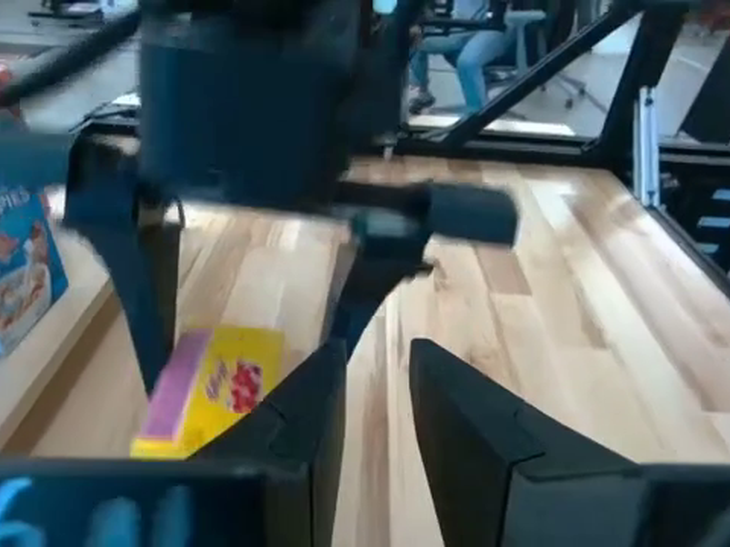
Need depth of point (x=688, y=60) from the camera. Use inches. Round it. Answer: 136
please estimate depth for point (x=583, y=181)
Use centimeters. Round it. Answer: 67
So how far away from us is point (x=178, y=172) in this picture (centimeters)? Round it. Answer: 12
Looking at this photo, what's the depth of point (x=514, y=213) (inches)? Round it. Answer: 7
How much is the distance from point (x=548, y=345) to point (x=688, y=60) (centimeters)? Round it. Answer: 398
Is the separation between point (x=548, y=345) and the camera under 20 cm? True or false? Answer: False
